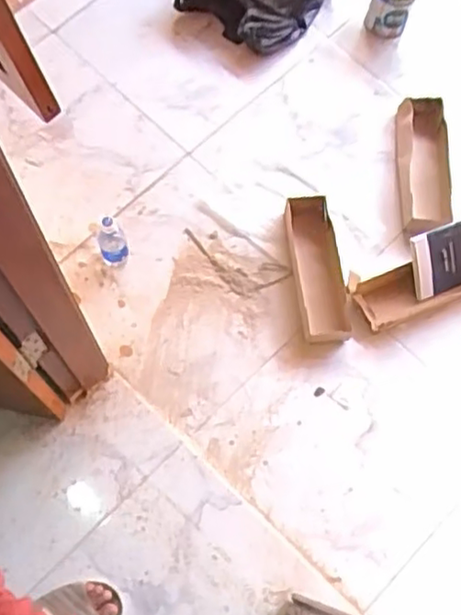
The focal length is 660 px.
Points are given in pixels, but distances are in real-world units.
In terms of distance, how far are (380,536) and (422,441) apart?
0.747 ft

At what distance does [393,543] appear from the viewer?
135.3 centimetres

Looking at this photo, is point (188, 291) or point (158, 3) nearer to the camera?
point (188, 291)

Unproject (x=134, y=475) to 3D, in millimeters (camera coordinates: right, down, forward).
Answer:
(-202, 353, 1353)

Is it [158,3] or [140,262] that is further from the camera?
[158,3]

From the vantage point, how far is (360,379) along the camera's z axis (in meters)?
1.443

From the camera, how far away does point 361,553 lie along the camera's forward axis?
52.39 inches

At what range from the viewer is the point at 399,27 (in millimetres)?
1796

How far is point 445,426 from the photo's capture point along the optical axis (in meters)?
1.444

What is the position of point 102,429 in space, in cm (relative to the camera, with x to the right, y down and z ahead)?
(-27.5, 26.2, 138.7)

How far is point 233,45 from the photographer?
1.842m

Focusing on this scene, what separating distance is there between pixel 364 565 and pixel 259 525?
9.16 inches

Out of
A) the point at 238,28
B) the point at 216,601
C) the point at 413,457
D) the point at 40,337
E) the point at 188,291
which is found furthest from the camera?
the point at 238,28

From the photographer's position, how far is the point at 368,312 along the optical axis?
1.498 metres

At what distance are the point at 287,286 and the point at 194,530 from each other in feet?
1.911

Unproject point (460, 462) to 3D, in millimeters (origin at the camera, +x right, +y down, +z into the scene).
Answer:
(505, 341, 1432)

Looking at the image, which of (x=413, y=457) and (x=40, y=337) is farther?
(x=413, y=457)

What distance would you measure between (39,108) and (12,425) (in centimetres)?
68.4

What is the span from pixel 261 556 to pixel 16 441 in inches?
22.63

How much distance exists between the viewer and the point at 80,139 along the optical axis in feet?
5.643

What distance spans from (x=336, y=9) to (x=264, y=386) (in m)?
1.106

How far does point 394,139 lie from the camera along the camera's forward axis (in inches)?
68.92

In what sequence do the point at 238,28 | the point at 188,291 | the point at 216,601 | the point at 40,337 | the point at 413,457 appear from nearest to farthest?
the point at 40,337 < the point at 216,601 < the point at 413,457 < the point at 188,291 < the point at 238,28
